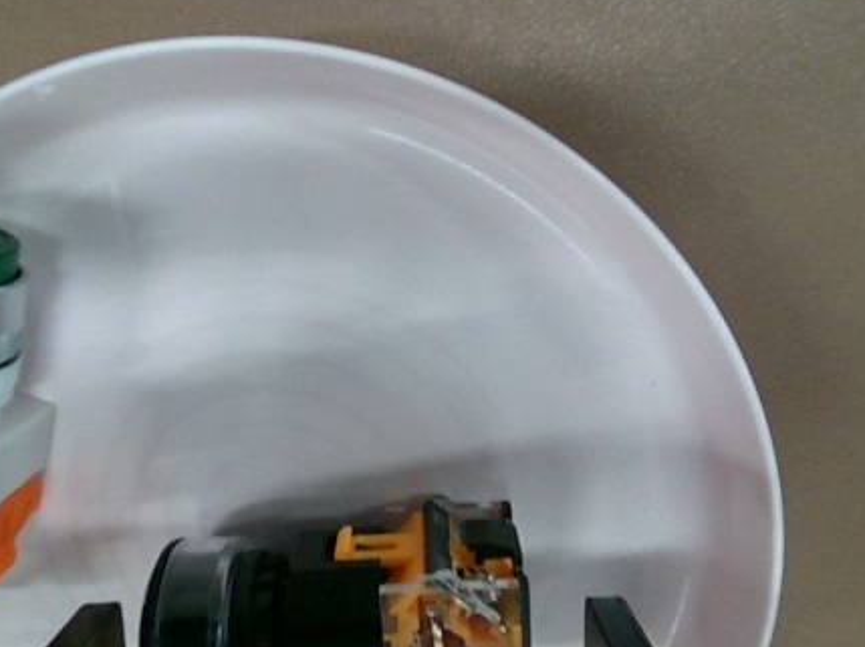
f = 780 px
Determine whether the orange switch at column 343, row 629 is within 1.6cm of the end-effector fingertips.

No

